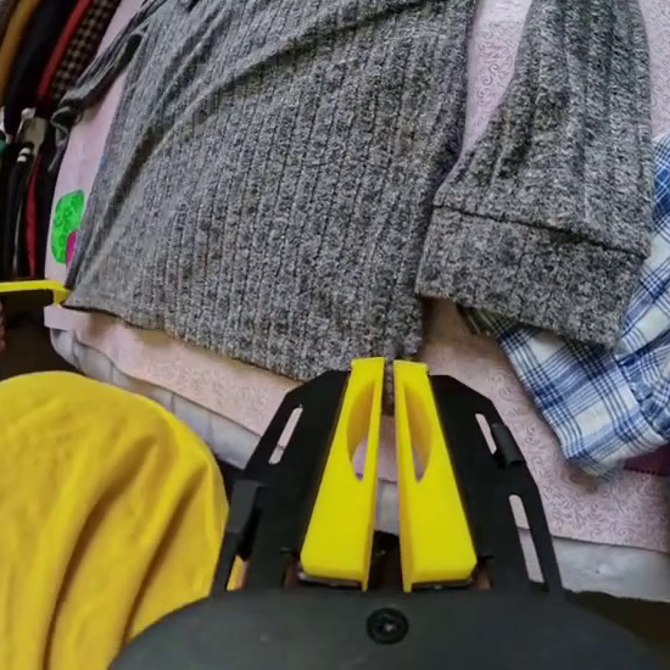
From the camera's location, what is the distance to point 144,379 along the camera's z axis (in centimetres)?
37.6

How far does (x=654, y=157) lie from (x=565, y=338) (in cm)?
11.8

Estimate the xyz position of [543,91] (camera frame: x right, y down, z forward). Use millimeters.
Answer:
(103, -130, 131)

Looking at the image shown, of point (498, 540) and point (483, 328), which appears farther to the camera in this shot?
point (483, 328)

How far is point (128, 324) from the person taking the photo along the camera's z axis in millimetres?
391

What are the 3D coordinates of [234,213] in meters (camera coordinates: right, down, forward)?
(-0.081, -0.096, 0.260)

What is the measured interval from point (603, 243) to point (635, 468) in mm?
131

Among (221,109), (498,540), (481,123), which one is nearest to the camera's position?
(498,540)

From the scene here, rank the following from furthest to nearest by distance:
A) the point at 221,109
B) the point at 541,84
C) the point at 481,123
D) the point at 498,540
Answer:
1. the point at 221,109
2. the point at 481,123
3. the point at 541,84
4. the point at 498,540

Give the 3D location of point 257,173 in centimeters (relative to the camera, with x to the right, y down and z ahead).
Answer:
(-6.1, -12.3, 24.4)

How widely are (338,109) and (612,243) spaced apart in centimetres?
19.3

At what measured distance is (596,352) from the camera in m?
0.144

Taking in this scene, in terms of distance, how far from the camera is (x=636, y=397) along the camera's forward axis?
0.418ft

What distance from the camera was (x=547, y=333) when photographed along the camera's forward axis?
158 millimetres

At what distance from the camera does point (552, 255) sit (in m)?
0.145

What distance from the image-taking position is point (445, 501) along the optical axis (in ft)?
0.215

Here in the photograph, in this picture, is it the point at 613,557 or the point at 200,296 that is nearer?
the point at 613,557

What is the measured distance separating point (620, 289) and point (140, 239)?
1.373ft

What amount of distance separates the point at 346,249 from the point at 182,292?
0.565 ft

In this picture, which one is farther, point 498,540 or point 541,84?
point 541,84

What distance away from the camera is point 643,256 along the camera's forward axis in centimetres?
12.4

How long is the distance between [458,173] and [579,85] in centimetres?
8.8

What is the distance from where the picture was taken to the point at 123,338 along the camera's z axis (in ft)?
1.313
